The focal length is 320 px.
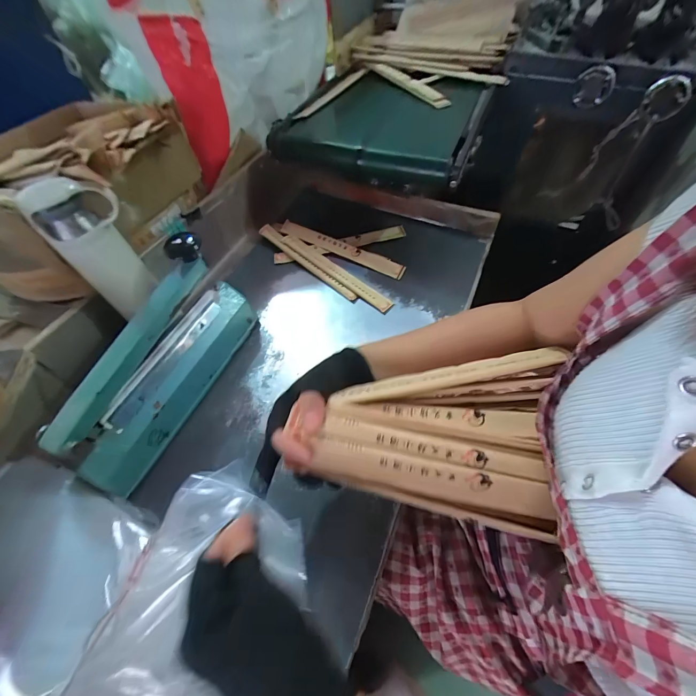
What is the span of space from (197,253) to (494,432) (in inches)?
15.69

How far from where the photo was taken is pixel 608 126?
70.4 cm

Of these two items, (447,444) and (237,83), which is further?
(237,83)

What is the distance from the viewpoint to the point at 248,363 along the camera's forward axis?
1.661 ft

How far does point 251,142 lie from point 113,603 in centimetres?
68.8

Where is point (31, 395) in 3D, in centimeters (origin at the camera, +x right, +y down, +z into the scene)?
(-41.4, 6.3, 42.2)

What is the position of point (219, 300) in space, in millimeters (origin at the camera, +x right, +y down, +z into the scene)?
(-190, -70, 479)

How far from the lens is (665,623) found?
15.5 centimetres

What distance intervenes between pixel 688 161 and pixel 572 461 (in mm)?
666

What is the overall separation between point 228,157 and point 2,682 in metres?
0.739

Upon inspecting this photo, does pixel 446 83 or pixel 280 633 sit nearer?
pixel 280 633

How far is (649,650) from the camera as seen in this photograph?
154 millimetres

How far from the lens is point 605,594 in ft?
0.597

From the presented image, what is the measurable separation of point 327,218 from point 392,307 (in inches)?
13.22

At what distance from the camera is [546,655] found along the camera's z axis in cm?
24.6

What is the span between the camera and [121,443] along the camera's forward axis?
1.226ft

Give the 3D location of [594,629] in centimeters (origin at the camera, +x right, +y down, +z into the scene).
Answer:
(14.5, 16.5, 19.0)

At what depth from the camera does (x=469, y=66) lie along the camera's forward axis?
66.7cm

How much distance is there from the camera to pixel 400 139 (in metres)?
0.704

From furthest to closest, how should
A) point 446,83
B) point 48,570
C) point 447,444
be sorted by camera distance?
point 446,83
point 48,570
point 447,444

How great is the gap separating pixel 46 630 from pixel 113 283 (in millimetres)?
369

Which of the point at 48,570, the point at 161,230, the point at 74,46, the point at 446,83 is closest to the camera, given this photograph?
the point at 48,570

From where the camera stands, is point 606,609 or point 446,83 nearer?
point 606,609
